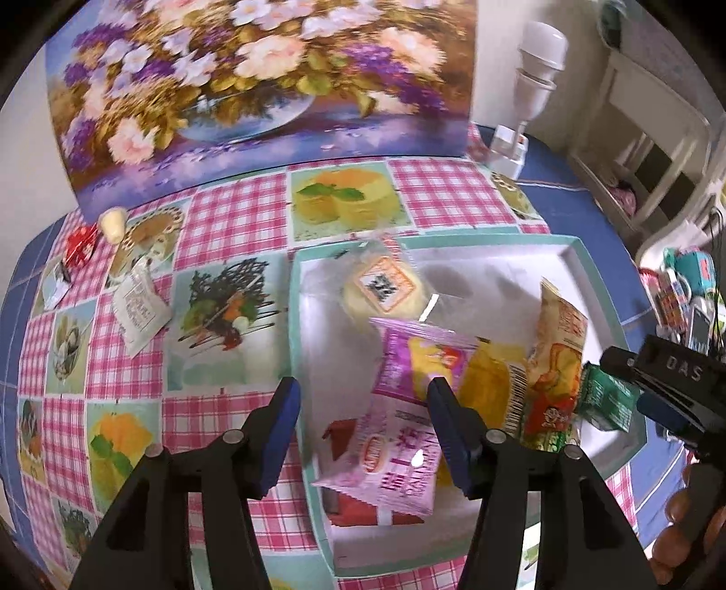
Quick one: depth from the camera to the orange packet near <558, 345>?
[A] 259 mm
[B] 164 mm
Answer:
[B]
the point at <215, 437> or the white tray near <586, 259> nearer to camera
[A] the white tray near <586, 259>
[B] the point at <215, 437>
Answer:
[B]
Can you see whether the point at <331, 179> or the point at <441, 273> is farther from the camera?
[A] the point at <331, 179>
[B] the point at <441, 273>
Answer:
[A]
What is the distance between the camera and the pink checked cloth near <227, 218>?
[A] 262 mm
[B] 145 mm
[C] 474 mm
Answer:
[A]
